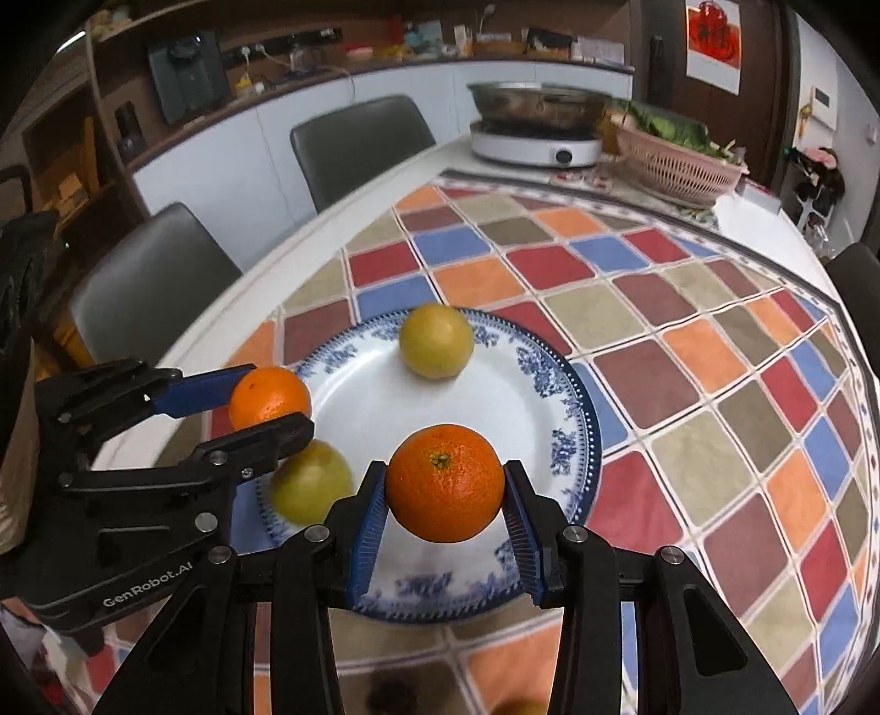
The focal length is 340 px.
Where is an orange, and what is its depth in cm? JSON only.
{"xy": [444, 480], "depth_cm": 9.4}
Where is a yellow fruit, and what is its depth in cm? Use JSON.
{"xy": [435, 334], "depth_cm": 20.2}
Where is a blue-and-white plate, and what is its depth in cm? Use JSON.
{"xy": [517, 390], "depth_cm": 21.4}
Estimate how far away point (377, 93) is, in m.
0.888
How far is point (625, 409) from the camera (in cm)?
20.2
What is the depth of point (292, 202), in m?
0.847
